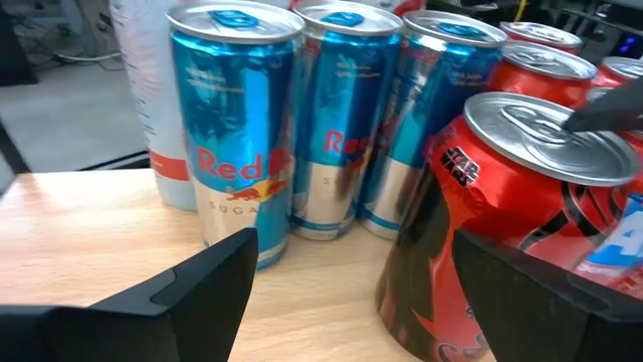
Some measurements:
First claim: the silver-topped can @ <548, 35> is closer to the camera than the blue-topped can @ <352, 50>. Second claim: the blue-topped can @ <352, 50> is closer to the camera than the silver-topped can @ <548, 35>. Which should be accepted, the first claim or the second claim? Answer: the second claim
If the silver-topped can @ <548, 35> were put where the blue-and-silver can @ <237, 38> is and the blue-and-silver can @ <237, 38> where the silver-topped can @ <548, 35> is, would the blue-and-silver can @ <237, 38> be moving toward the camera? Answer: no
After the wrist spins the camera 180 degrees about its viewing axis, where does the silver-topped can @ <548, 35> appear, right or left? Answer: left
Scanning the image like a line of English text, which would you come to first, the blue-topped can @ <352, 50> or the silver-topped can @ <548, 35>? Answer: the blue-topped can
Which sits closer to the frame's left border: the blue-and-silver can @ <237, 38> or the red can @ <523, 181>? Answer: the blue-and-silver can
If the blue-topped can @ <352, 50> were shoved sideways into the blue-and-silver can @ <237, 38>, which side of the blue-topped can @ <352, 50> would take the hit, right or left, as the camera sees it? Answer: left
